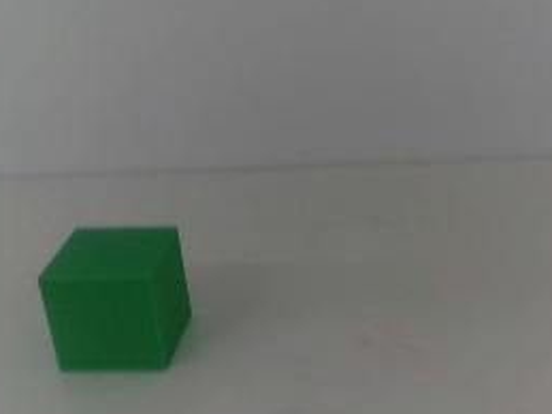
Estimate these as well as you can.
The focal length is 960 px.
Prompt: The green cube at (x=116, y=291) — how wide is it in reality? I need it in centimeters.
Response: about 7.0 cm

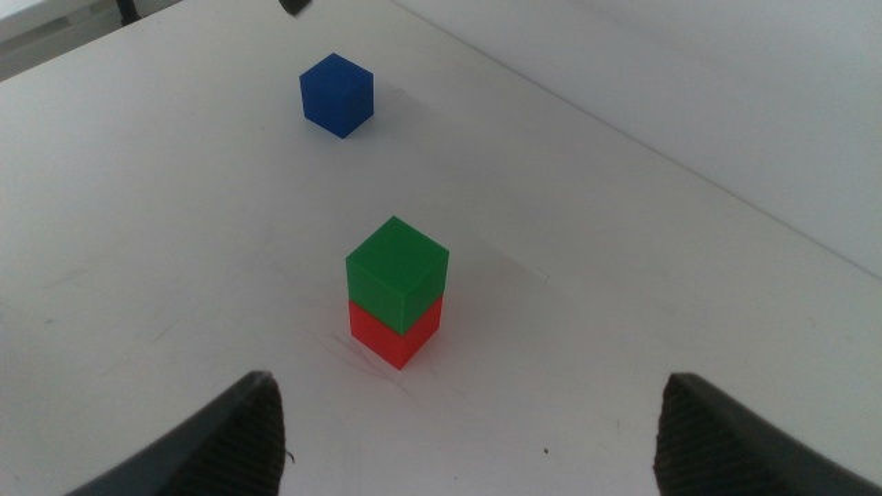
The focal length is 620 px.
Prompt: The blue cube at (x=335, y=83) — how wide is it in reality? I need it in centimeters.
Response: about 7.7 cm

